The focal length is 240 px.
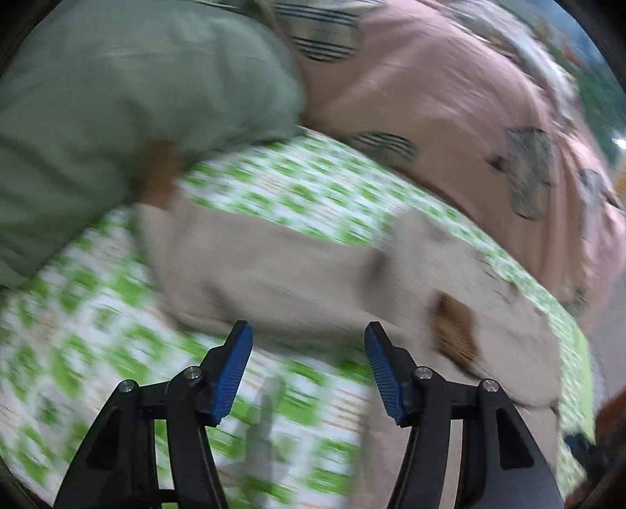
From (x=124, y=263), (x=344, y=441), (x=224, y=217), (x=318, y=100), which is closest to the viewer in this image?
(x=344, y=441)

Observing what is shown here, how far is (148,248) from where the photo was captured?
17.1cm

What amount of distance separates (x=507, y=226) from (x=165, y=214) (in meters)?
0.573

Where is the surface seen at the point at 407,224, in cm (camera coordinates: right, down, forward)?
(12.2, -4.6, 27.6)

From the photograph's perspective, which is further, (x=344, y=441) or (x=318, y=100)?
(x=318, y=100)

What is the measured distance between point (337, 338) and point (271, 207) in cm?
16.6

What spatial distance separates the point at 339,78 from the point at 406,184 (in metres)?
0.223

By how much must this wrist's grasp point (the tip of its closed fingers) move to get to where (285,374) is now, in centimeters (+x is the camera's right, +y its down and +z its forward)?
(-1.7, 4.8, 3.7)

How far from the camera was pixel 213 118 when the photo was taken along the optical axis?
0.238 m

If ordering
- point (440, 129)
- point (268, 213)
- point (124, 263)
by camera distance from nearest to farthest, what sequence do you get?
point (124, 263) < point (268, 213) < point (440, 129)

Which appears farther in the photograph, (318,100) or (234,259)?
(318,100)

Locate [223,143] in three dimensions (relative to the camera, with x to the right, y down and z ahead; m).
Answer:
(-0.113, -0.159, 0.282)

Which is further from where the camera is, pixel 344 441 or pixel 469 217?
pixel 469 217

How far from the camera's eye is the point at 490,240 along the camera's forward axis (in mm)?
398

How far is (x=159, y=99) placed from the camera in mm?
160

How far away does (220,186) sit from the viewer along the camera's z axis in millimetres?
260

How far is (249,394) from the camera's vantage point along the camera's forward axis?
14.8 centimetres

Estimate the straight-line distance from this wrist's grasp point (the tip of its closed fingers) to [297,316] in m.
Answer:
0.033

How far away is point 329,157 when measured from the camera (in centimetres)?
35.9

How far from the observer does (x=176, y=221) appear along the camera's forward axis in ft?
0.657

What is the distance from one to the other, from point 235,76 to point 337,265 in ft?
0.896

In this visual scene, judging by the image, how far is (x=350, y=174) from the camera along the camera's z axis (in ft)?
1.148

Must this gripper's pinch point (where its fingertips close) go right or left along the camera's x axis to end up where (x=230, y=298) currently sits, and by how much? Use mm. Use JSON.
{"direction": "left", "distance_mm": 55}

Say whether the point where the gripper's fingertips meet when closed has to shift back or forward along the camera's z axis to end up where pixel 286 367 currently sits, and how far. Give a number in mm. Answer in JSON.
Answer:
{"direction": "forward", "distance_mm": 40}

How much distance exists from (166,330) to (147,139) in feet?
0.587

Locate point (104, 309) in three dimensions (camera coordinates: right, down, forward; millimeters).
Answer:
(-159, 37, 137)

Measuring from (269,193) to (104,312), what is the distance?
0.715 feet
